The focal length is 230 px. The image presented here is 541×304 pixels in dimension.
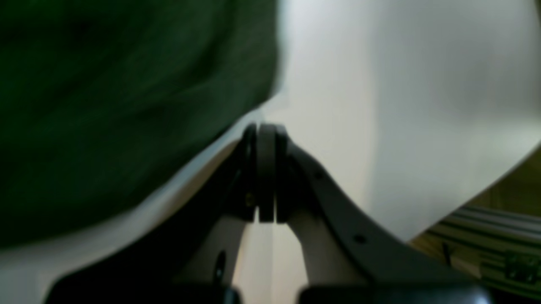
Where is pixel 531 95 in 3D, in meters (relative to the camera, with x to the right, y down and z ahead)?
(0.417, -0.092, 0.363)

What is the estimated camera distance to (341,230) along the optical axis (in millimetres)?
58

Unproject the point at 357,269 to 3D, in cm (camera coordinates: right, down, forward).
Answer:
(1.8, 2.4, 4.8)

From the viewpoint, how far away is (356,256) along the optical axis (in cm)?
5.0

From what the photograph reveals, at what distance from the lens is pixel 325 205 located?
6.7cm

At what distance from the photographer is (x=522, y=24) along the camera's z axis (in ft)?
1.015

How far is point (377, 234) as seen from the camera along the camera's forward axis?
57mm

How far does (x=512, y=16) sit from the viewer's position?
0.944ft

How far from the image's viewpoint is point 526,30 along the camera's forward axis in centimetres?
32.1

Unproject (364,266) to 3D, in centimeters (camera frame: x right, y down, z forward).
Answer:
(1.9, 2.4, 4.8)

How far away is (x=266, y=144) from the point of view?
0.095 m

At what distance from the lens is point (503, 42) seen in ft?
0.919
